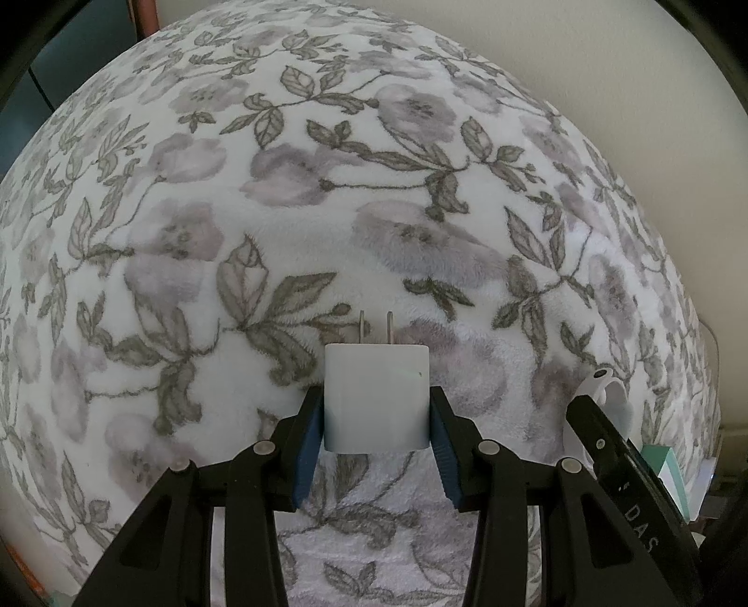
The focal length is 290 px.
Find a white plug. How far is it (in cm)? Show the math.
Location: (375, 384)
Edge pixels: (324, 382), (429, 382)
Size in the image = 429 − 324 = 105 px
Real size ≈ 4.1 cm
Distance from the camera = focal length × real size ÷ size in the image = 290 × 4.1 ÷ 105 = 11.3 cm
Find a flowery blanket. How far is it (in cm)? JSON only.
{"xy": [271, 171], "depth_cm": 14.4}
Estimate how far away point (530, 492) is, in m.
0.06
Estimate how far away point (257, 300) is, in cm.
12.7
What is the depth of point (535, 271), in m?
0.14
